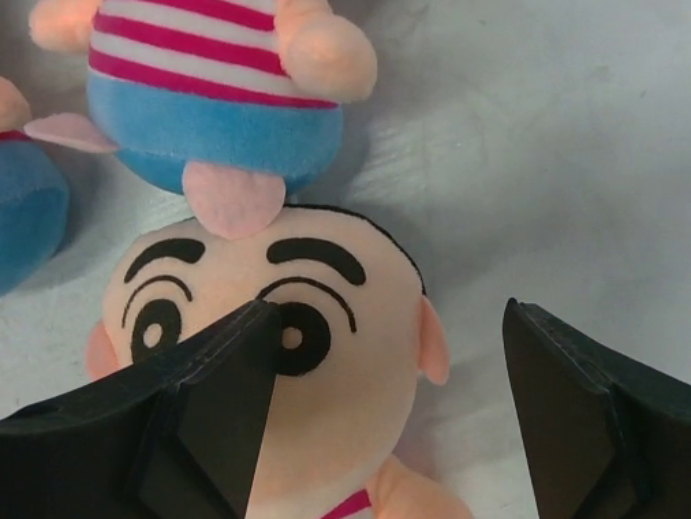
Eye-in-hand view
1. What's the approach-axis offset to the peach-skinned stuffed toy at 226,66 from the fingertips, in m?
~0.052 m
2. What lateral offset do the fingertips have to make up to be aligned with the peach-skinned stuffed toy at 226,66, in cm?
left: 4.4 cm
